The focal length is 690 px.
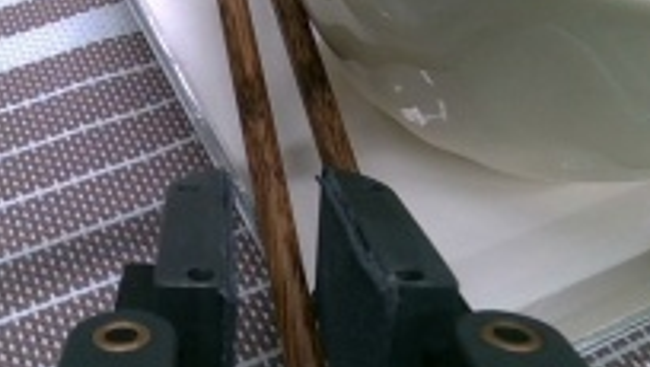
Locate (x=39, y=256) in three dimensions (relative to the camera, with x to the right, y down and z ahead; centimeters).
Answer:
(-5.6, 1.4, 12.8)

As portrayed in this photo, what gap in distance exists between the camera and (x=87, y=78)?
0.512 ft

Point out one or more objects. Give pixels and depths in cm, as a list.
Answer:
- white square plate (514, 237): 14.4 cm

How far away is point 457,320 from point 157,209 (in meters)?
0.081

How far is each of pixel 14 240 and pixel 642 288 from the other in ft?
0.398

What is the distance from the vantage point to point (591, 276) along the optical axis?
0.466ft

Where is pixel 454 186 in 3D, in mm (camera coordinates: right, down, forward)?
(25, 1, 150)

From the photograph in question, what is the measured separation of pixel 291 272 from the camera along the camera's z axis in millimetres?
103

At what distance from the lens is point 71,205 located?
13.5cm

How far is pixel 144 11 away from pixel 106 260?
0.055 metres

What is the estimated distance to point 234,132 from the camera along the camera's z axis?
150 millimetres

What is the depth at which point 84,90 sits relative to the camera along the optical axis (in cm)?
15.4

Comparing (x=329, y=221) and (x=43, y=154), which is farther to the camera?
(x=43, y=154)

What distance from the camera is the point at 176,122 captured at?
0.152 meters

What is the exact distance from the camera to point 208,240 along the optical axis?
8.2cm

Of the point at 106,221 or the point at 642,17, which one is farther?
the point at 106,221

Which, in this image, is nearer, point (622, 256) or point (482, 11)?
point (482, 11)

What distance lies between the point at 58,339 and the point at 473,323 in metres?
0.079
